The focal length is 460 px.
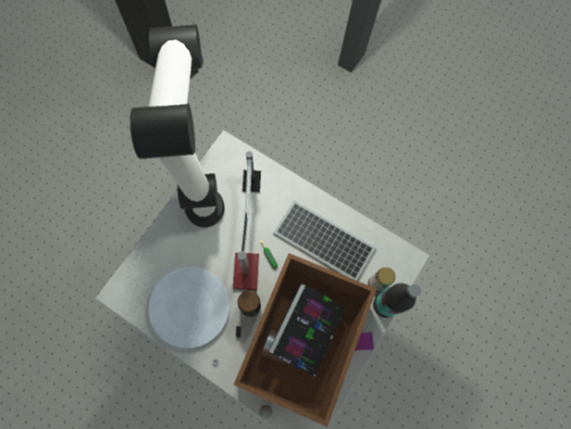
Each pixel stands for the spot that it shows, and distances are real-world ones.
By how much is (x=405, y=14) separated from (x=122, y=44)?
5.166 ft

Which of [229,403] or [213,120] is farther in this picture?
[213,120]

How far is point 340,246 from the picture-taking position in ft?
4.804

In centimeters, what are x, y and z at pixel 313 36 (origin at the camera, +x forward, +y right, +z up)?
(258.9, 15.0, 97.2)

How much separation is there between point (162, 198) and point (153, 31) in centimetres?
130.6

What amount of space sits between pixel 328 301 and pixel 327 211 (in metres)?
0.323

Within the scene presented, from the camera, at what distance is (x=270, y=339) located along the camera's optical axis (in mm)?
1307

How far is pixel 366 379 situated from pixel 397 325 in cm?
28.1

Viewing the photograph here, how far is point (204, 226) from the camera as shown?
1471 millimetres

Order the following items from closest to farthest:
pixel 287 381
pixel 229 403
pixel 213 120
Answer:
pixel 287 381 → pixel 229 403 → pixel 213 120

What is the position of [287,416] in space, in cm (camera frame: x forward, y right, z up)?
(131.9, 0.5, -58.2)

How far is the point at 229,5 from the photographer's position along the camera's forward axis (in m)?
2.638

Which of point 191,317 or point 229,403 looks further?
point 229,403

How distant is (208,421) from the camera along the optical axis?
1965mm

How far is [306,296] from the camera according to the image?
50.95 inches

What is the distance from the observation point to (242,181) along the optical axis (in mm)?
1524

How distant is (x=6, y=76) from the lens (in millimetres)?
2454
